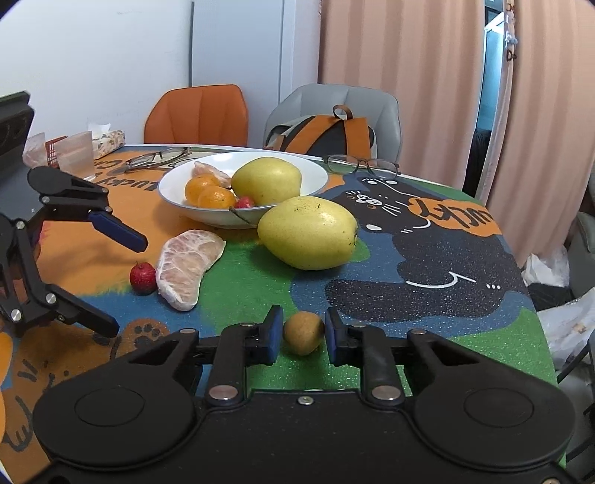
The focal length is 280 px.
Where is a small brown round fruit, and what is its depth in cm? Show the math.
Location: (304, 328)
Opposite edges: (294, 314), (314, 350)
Size in the image = sqrt((314 - 294)^2 + (350 - 314)^2) = 41 px
Actual size ≈ 2.2 cm
Depth = focal length * actual size / size in the image = 280 * 2.2 / 41 = 15.0 cm
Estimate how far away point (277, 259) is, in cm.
24.8
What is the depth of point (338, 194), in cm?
38.4
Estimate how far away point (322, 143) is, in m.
0.763
